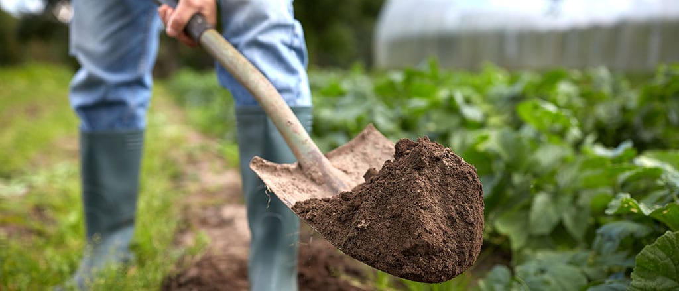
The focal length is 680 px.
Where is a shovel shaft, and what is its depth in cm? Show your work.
Location: (273, 109)
Edge pixels: (207, 29), (339, 191)
Size in the image = sqrt((339 - 207)^2 + (191 - 29)^2) = 209 px
Real size ≈ 27.4 cm
Distance from the camera = focal length * real size / size in the image = 680 * 27.4 / 209 = 89.1 cm
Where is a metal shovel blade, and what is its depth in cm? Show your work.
Location: (338, 158)
Edge pixels: (267, 186), (392, 146)
Size in the image = sqrt((392 - 267)^2 + (186 - 146)^2) = 131 px
Real size ≈ 18.0 cm
Distance from the camera = focal length * real size / size in the image = 680 * 18.0 / 131 = 93.4 cm
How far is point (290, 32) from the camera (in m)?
0.97
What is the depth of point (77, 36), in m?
1.15
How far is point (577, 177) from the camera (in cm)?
115.9
